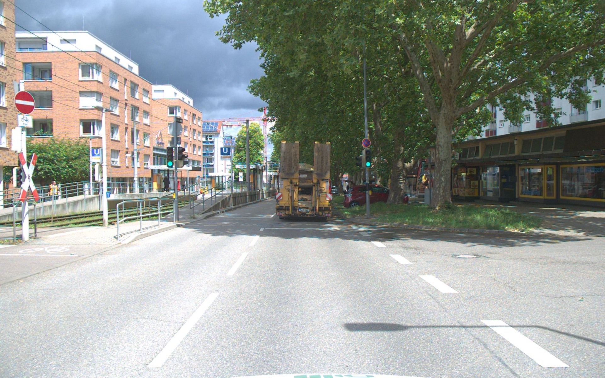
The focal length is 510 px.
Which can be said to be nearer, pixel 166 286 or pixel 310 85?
pixel 166 286

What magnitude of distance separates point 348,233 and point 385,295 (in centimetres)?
1004

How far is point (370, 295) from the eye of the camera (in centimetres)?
718

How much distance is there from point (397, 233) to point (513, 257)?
19.9 feet

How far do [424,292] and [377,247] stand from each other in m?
5.88

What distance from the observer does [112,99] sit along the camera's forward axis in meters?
56.9

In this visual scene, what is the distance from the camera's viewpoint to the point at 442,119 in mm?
21414

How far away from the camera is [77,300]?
687 cm

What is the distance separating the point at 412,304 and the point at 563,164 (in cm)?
2306

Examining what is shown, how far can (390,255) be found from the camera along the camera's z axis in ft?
38.1

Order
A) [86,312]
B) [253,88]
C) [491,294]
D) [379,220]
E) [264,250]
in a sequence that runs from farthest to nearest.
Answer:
1. [253,88]
2. [379,220]
3. [264,250]
4. [491,294]
5. [86,312]

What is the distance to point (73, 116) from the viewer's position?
172 feet

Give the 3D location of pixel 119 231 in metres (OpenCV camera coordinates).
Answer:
(-5.76, 1.35, 15.62)

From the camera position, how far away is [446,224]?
18892 mm

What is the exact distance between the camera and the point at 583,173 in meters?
26.8

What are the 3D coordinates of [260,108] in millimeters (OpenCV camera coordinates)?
(-2728, -4302, 29772)

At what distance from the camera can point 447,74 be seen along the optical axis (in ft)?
69.6

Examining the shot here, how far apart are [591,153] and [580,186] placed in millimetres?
2812

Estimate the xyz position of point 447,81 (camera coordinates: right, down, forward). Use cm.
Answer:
(581, -412, 2111)

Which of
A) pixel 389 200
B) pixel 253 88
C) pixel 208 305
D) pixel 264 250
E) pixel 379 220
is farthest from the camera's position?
pixel 253 88

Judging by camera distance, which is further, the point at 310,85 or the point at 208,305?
the point at 310,85

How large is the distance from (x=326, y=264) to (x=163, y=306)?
14.7 feet

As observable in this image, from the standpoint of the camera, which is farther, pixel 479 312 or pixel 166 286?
pixel 166 286
